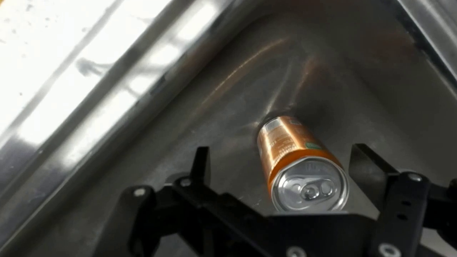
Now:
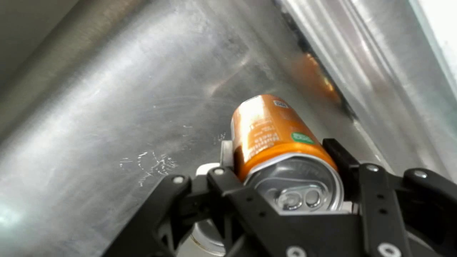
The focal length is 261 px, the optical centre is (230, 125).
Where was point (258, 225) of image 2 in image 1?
on the gripper
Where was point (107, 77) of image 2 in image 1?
[213, 127]
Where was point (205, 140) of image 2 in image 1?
hidden
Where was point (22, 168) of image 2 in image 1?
hidden
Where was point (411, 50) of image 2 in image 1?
out of view
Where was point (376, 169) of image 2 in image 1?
on the gripper
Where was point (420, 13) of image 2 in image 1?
out of view
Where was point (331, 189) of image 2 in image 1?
moved
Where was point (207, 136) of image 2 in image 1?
hidden
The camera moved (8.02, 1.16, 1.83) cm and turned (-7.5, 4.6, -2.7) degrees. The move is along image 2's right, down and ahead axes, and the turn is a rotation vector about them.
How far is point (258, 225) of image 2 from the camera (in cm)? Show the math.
Same point in image 1: it moves with the camera, so can't triangulate
Depth ≈ 7.9 cm
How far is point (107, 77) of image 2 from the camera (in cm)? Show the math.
Same point in image 1: (213, 127)
Lens distortion: small
Corrected for the turn = (213, 127) rotated by (7.5, -4.6, 2.7) degrees = (192, 91)
Parallax in x = 192 - 107 = 85 px
Pixels from centre = 192 - 230 = -38 px
Depth = (focal length × move right - pixels from centre × move ahead) / parallax = (261 × 8.02 - (-38) × 1.83) / 85 = (2093.22 - (-69.54)) / 85 = 2162.76 / 85 = 25.4 cm
